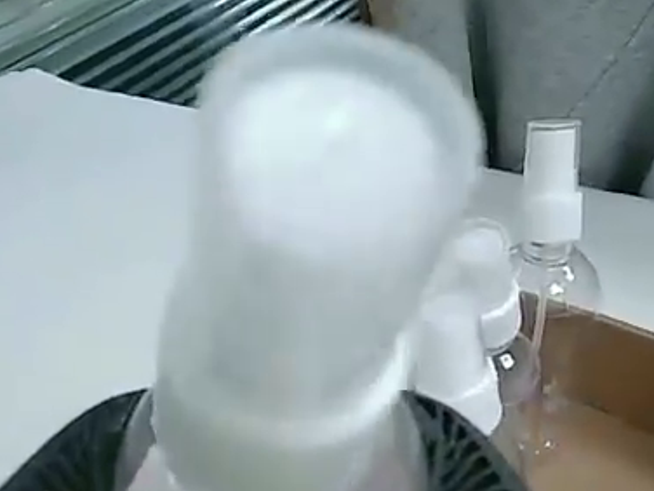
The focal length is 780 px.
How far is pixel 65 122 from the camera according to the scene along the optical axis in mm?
650

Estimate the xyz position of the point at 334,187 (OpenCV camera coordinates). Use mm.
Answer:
(1, -6, 86)

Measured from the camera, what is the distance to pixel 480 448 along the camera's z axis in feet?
0.37

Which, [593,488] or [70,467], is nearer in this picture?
[70,467]

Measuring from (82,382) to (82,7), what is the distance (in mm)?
636

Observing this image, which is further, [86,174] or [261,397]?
[86,174]

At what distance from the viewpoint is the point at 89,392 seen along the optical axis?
0.40 m

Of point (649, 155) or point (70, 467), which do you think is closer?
point (70, 467)

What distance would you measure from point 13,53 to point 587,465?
0.74 metres

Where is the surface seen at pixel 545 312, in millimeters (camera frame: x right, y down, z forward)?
(85, 26, 309)

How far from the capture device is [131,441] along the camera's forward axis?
11.1 centimetres

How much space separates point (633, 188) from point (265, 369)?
1.568 ft

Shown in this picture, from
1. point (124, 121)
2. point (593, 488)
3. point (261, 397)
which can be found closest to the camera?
point (261, 397)

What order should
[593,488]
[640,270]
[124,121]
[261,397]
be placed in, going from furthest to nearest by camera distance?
[124,121], [640,270], [593,488], [261,397]

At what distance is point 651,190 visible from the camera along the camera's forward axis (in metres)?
0.51

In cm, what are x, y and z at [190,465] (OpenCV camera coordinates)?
(-1.9, 3.1, 10.8)

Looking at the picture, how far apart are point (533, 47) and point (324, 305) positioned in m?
0.45

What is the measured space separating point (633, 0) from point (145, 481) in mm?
426

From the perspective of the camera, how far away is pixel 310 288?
8.8 centimetres

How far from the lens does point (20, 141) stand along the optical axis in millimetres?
631

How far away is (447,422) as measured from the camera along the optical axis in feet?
0.40

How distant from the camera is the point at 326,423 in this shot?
0.337 feet
